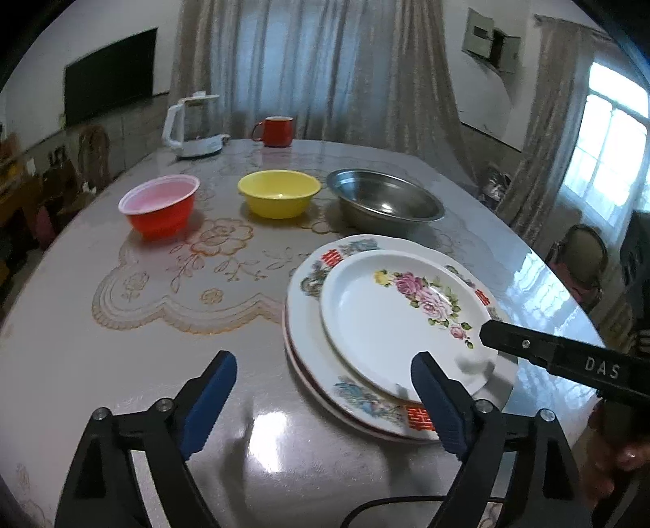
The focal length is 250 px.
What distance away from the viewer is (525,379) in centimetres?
18.6

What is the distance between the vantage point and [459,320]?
20.9cm

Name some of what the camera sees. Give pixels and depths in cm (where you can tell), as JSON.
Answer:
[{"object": "yellow plastic bowl", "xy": [279, 198], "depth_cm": 29.0}, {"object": "cream lace-pattern mat", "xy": [195, 276]}, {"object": "wide metal basin", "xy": [384, 201], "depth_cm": 39.1}, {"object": "white electric kettle", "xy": [191, 126], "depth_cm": 47.0}, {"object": "red mug", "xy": [276, 130], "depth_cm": 60.0}, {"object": "big round table", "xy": [81, 284]}]

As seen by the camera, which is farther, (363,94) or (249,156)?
(363,94)

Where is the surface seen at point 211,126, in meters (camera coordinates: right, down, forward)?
(-0.289, -0.402, 0.502)

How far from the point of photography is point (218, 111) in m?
0.50

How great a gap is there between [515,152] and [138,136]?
3.58 metres

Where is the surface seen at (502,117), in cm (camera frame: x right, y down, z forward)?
(191.2, -176.9, 168.7)

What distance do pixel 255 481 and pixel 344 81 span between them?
2002 mm

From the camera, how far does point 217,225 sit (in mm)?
306

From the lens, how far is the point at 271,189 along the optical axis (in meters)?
0.37

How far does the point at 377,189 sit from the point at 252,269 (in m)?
0.26

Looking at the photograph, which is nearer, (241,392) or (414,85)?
(241,392)

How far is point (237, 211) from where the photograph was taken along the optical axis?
13.30 inches

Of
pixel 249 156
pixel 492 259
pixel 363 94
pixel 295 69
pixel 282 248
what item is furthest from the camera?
pixel 363 94

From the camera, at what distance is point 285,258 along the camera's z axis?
0.896 ft

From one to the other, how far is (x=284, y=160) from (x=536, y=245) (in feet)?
7.78

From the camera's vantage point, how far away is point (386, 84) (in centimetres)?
132.0
